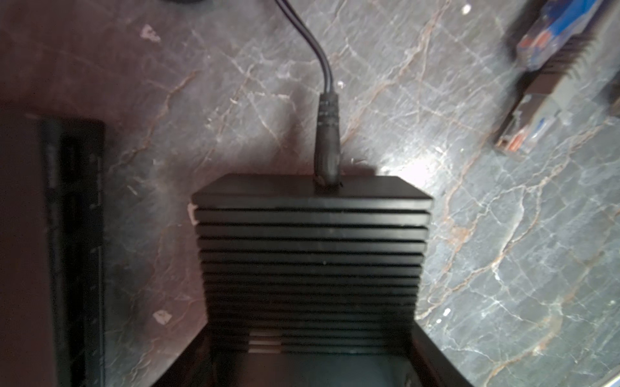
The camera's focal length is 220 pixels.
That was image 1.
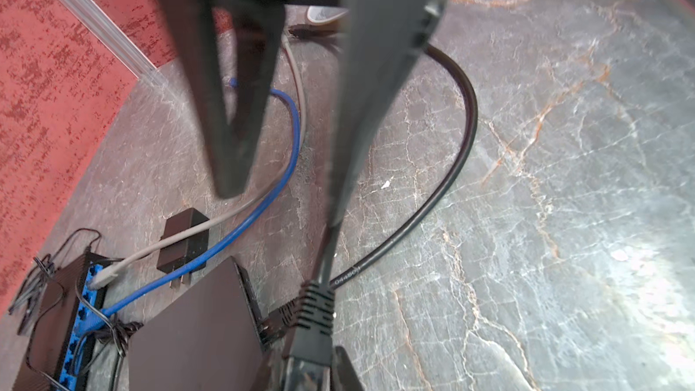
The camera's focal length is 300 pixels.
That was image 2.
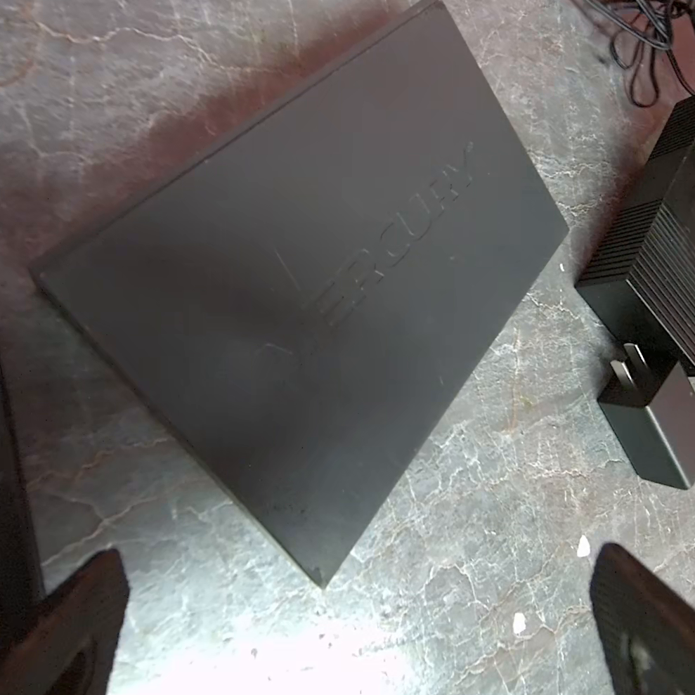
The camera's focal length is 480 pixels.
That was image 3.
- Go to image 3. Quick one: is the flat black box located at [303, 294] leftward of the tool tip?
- Yes
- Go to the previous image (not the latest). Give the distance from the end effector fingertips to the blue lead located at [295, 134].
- 9.0in
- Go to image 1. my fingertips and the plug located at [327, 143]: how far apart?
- 2.8in
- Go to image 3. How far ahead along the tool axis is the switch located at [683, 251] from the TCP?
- 6.3in
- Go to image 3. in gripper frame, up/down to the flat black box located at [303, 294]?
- Up 1.2in
